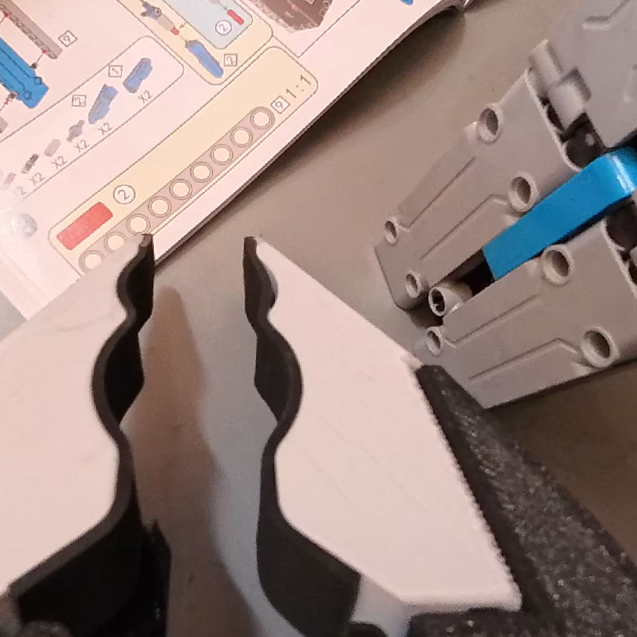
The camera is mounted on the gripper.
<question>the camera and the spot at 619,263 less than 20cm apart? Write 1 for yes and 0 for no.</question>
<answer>1</answer>
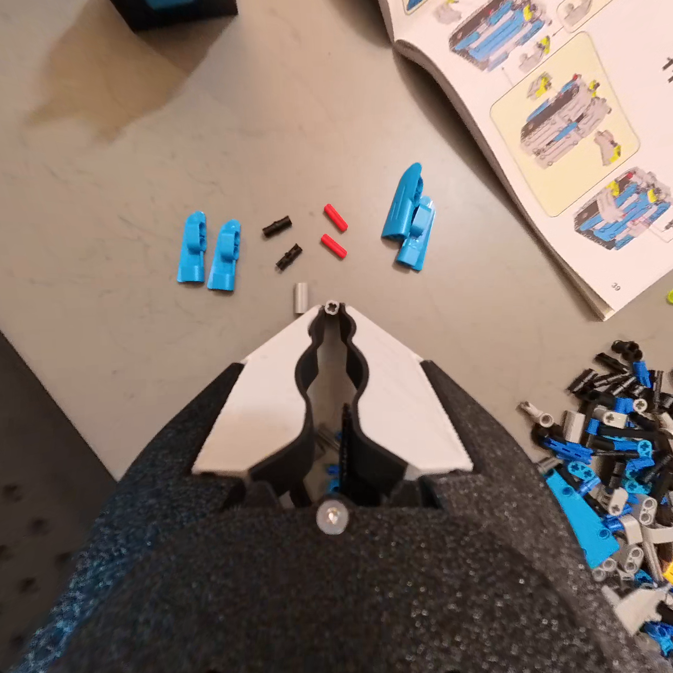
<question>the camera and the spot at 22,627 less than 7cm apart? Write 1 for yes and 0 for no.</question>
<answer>0</answer>
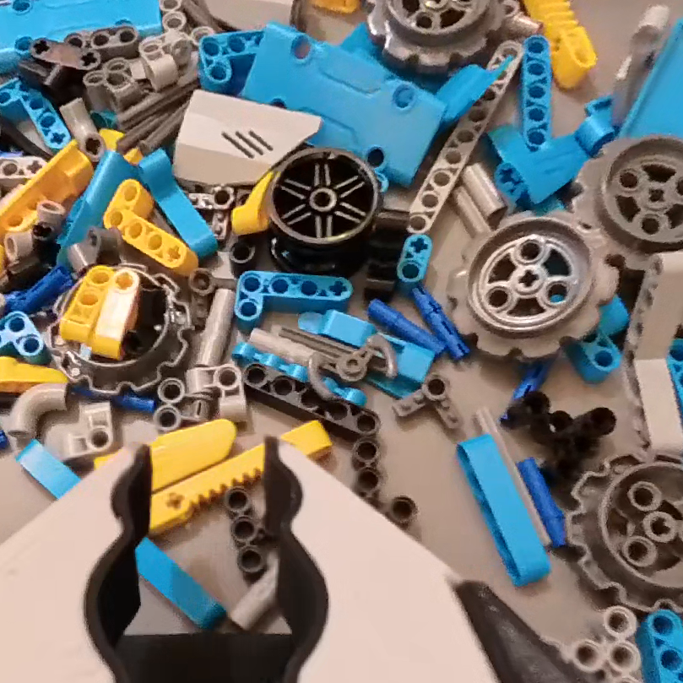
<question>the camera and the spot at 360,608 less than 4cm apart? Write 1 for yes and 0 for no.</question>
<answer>0</answer>
